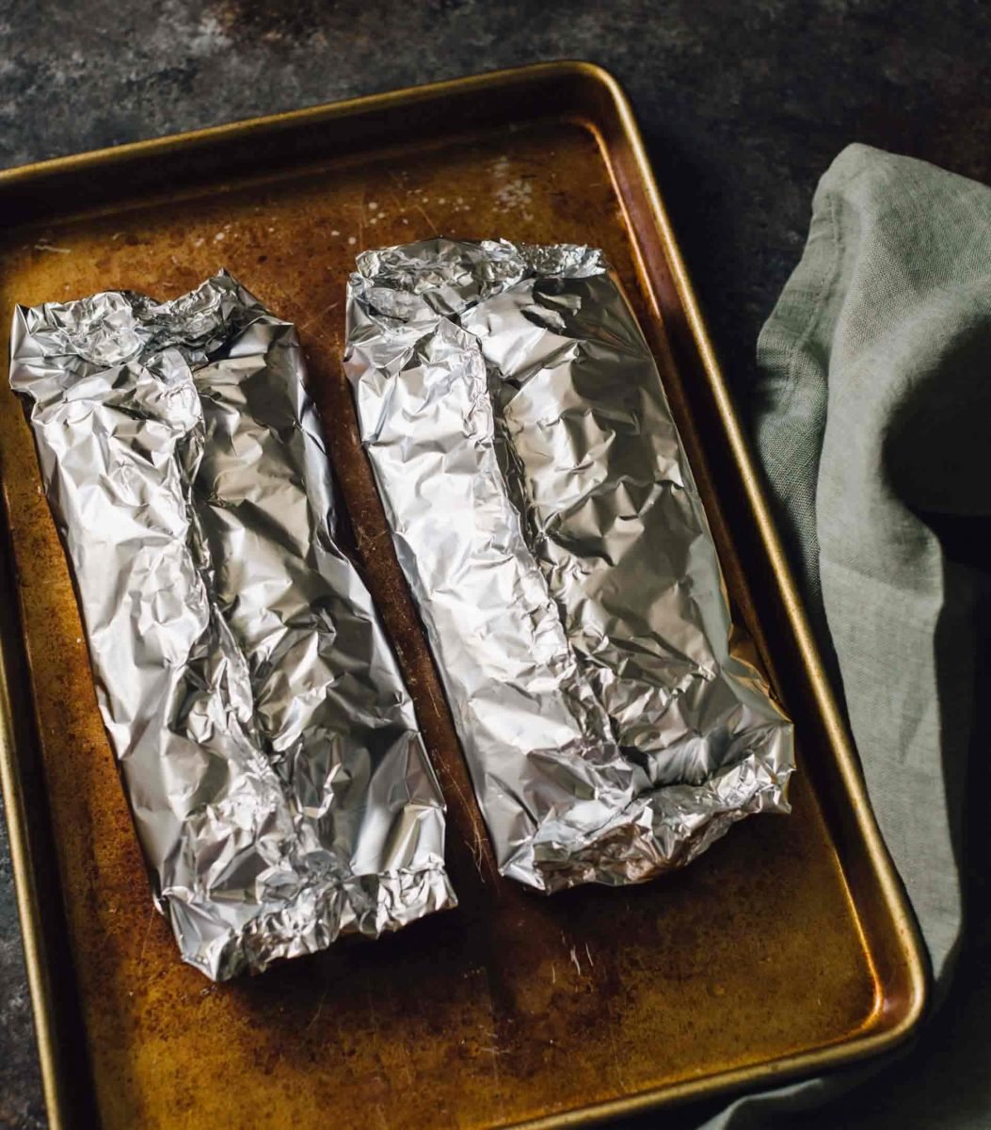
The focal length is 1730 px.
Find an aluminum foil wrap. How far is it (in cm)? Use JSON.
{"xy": [231, 625], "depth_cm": 72.7}
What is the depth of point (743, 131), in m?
0.890
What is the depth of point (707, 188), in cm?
88.1
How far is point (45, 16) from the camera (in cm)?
89.6
